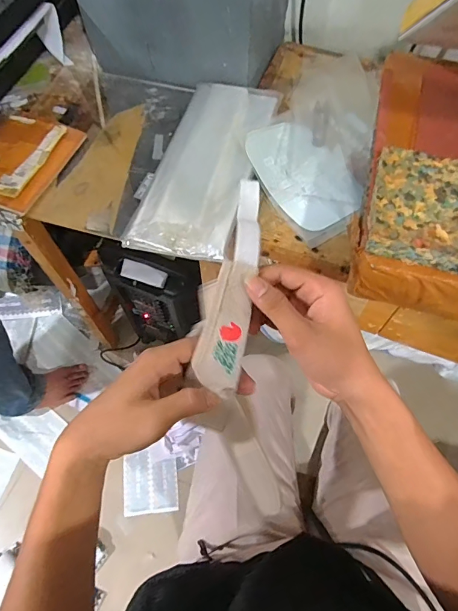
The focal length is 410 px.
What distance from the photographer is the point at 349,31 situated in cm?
81.5

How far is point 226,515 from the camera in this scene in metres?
0.548

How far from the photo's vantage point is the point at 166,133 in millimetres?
705

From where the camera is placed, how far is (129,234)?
23.45 inches

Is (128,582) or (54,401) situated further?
(54,401)

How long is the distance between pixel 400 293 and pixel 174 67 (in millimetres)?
602

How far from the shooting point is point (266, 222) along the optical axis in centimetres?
62.0

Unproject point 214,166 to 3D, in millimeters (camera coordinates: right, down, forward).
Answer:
(-23, -219, 643)

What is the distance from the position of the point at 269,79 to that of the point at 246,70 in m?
0.091

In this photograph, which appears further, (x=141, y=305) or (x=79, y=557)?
(x=141, y=305)

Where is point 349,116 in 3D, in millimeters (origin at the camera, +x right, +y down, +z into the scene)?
(212, -333, 722)

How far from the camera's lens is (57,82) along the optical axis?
30.82 inches

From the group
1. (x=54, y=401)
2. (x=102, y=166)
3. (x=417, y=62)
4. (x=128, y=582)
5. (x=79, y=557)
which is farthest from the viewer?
(x=54, y=401)

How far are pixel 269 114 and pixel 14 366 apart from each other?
841 mm

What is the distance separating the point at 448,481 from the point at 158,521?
957 millimetres

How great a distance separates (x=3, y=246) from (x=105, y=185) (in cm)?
71.0

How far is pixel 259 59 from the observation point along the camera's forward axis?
0.731 m

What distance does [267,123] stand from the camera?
2.269 ft

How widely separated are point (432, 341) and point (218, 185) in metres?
0.423

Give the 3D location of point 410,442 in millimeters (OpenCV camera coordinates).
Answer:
(150, 113, 337)

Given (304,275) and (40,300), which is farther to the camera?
(40,300)

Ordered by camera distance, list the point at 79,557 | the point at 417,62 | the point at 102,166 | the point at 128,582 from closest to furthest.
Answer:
the point at 79,557 < the point at 417,62 < the point at 102,166 < the point at 128,582

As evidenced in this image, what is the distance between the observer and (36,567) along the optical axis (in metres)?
0.301
